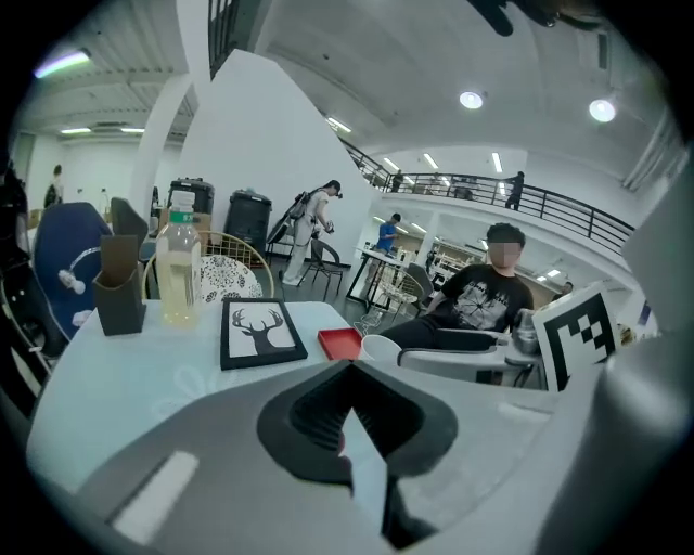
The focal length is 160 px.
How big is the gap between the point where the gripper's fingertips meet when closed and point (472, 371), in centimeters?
9.3

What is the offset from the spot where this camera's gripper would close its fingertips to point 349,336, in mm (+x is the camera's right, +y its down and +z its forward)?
(-4, 88, 281)

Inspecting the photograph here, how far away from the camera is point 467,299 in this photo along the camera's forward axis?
2.503 feet

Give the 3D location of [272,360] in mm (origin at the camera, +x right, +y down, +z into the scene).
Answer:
(-129, 139, 249)

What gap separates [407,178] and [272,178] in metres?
4.345

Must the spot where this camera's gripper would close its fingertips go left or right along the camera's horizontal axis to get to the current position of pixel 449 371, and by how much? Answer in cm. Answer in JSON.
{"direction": "right", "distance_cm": 7.6}

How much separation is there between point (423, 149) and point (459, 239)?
2869mm

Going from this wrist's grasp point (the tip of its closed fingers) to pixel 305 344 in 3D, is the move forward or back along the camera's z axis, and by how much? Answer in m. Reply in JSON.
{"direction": "forward", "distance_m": 0.214}

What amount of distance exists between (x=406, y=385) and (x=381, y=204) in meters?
5.594

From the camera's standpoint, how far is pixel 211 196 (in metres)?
1.639

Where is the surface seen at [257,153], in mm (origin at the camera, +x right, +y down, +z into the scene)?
(-1411, -1971, 1987)

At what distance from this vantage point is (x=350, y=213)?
3516mm

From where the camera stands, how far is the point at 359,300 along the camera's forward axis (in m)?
2.363

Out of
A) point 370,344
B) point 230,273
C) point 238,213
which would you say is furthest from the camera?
point 238,213

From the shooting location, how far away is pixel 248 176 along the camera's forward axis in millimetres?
2064

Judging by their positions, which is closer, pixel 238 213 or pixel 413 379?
pixel 413 379

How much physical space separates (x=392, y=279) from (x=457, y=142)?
4.315 metres

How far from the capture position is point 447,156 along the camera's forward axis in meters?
3.621

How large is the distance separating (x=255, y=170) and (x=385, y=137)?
13.779 feet

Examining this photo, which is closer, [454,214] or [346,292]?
[346,292]

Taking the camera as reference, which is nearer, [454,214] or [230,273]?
[230,273]

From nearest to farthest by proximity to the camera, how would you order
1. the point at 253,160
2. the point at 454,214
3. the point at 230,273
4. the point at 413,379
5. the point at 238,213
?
the point at 413,379 < the point at 230,273 < the point at 238,213 < the point at 253,160 < the point at 454,214

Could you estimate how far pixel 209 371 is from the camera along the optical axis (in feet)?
0.606

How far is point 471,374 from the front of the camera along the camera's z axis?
102mm

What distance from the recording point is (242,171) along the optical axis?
6.502ft

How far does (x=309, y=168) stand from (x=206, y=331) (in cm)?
315.5

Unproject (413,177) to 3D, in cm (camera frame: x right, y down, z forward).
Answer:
(210.4, -329.0, 455.4)
